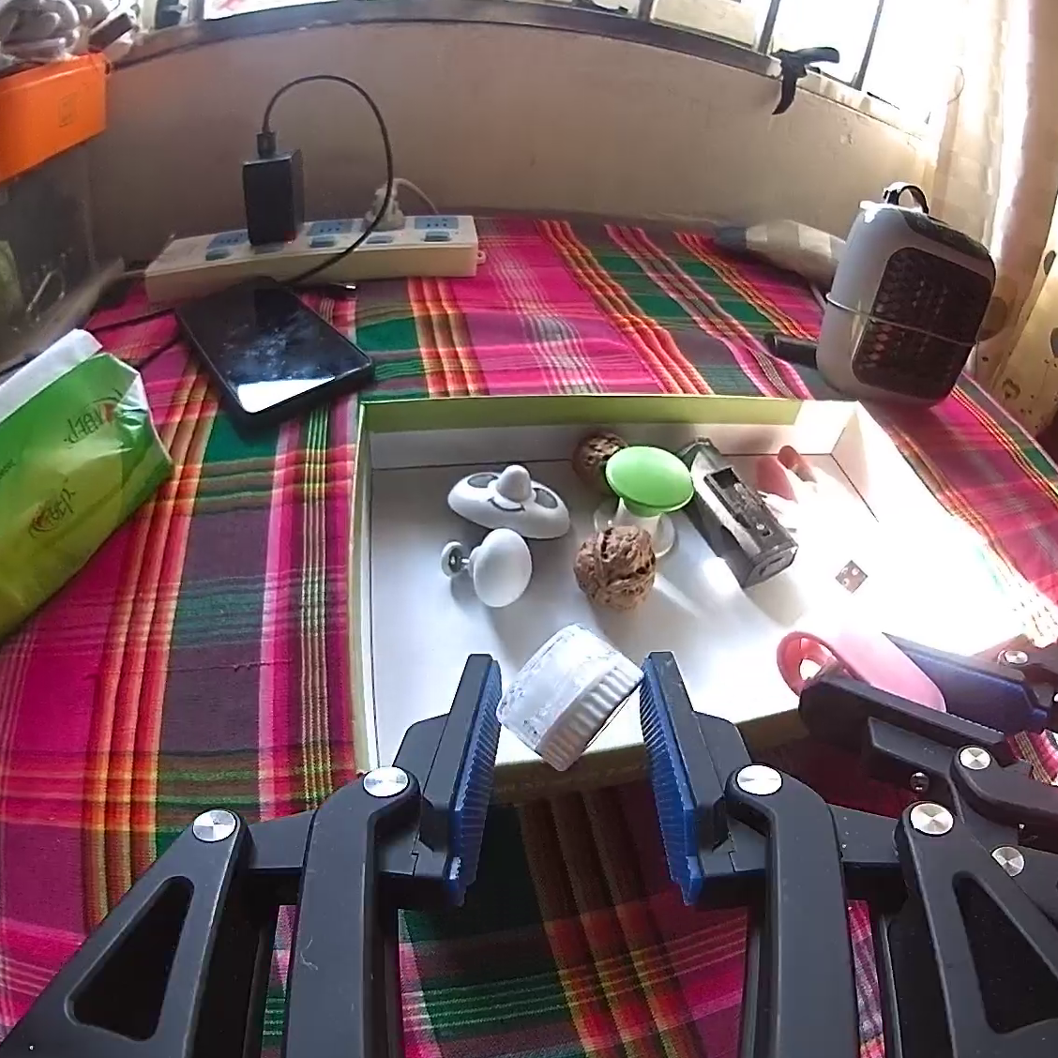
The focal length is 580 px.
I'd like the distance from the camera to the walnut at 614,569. roughly 18.9 cm
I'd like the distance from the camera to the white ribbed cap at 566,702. roughly 10.3 cm
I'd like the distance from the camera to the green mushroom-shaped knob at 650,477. roughly 21.2 cm
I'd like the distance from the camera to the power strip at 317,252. roughly 34.2 cm
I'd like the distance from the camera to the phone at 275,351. roughly 27.5 cm
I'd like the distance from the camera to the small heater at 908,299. roughly 29.4 cm
